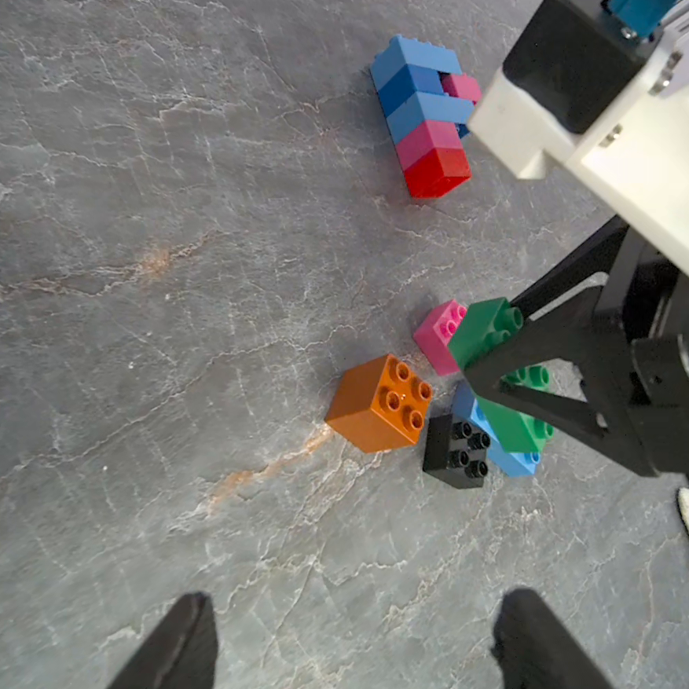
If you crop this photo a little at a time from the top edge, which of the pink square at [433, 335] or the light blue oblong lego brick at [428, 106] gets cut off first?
the light blue oblong lego brick

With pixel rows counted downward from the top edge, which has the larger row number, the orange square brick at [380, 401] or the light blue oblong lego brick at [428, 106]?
the orange square brick

